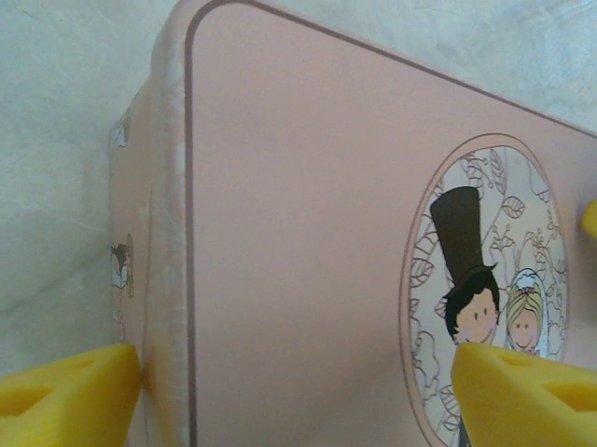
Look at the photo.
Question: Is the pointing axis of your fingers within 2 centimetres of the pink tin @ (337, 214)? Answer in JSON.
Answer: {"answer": false}

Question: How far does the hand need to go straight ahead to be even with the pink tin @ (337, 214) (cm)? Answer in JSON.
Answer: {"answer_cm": 1.2}

